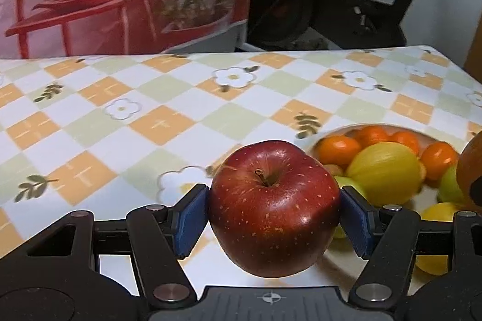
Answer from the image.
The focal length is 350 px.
<question>where is the checked flower-print cloth at column 119, row 121 relative to the yellow fruit at column 385, row 174 in camera left/right, up/down, forward/back terms?
A: 25.9 centimetres to the right / 3.8 centimetres up / 9.7 centimetres forward
B: 25.9 centimetres to the left / 3.8 centimetres down / 9.7 centimetres forward
C: 25.9 centimetres to the right / 3.8 centimetres down / 9.7 centimetres forward
D: 25.9 centimetres to the left / 3.8 centimetres up / 9.7 centimetres forward</question>
<answer>D: 25.9 centimetres to the left / 3.8 centimetres up / 9.7 centimetres forward</answer>
<question>Seen in the photo, is the bright red apple positioned left or right of the white fruit plate at column 350, row 266?
A: left
B: right</question>
<answer>A: left</answer>
<question>Toward the checked flower-print cloth at column 119, row 121: does the white fruit plate at column 350, row 266 go closer to the camera or farther from the camera?
A: farther
B: closer</question>
<answer>A: farther</answer>
<question>Vertically in the frame, which direction is the white fruit plate at column 350, row 266 from the bright red apple: down or up?
A: down
B: up</question>
<answer>A: down</answer>
<question>Which is true of the white fruit plate at column 350, row 266 compared with the bright red apple: it is farther from the camera, or it is closer to the camera?
A: farther
B: closer</question>
<answer>A: farther</answer>
